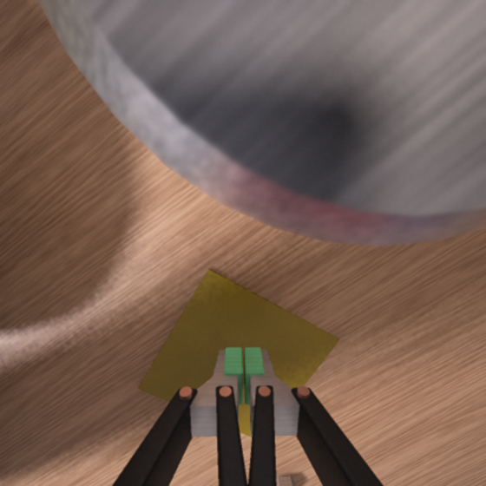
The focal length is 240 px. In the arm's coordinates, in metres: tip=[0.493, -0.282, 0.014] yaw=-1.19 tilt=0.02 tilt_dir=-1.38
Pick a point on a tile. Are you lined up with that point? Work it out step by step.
Tile: pixel (234, 325)
Where the gripper would land: (241, 329)
Error right in the image ≈ -0.004 m
Error up in the image ≈ 0.003 m
Image right, in the arm's axes = (cos(yaw), sin(yaw)) = (cos(-1.19), sin(-1.19)) = (0.372, -0.928)
Image up, in the arm's axes = (-sin(yaw), cos(yaw)) = (0.928, 0.372)
Move = error right * image right + error up * image up = -0.004 * (0.372, -0.928) + 0.003 * (0.928, 0.372) = (0.001, 0.005) m
New position = tip + move = (0.493, -0.282) + (0.001, 0.005) = (0.494, -0.277) m
Distance to move = sqrt(0.001^2 + 0.005^2) = 0.005 m
Lined up (within 0.02 m)? 0.005 < 0.02, so yes
